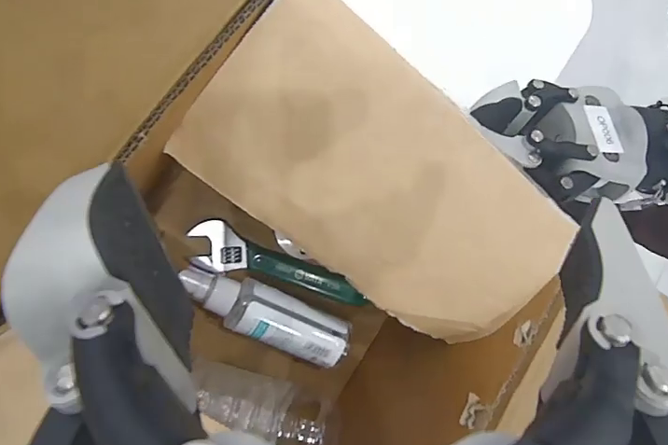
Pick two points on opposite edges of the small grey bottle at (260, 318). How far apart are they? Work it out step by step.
Physical size: about 4.0 cm
Edges: (252, 339), (273, 288)
Apparent size = sqrt((273 - 252)^2 + (339 - 288)^2) = 55 px
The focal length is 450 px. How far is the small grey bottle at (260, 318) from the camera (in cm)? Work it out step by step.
Depth = focal length * physical size / apparent size = 450 * 4.0 / 55 = 32.7 cm
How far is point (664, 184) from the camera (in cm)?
28.9
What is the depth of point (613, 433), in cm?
6.5
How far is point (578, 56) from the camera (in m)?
1.267
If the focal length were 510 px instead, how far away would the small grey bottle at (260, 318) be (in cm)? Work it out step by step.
Depth = focal length * physical size / apparent size = 510 * 4.0 / 55 = 37.1 cm
